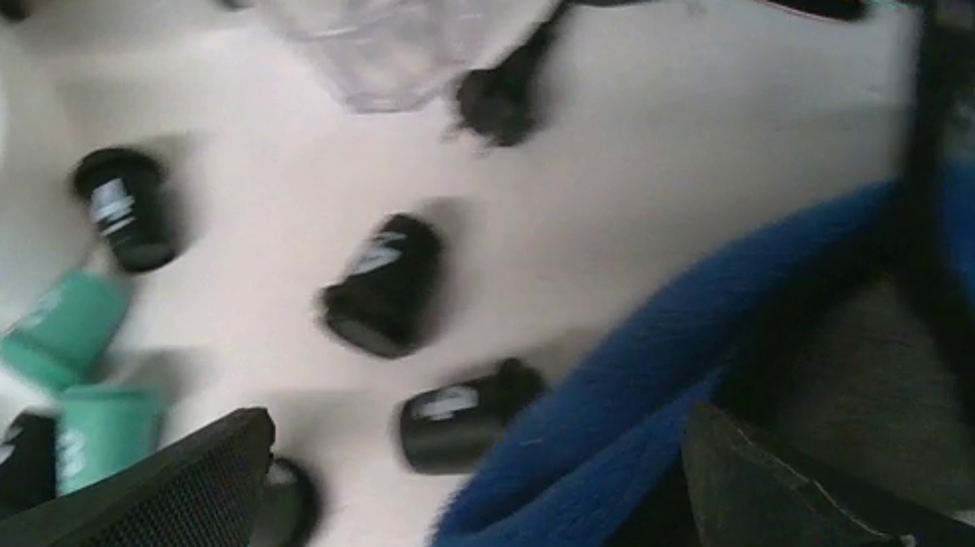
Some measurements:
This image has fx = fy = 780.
Question: What's the remaining forward stroke to the black plug, in millimetres? Roughly is fine. Reply in plain English.
Answer: The black plug is 148 mm ahead.

Question: The cup located at (56, 349) sits on which side of the fingers, left or right? Reply in plain English.
Answer: I'm going with left.

Question: Looking at the image, is the black plug situated on the gripper's left or right? Reply in plain English.
Answer: Right, as far as I can tell.

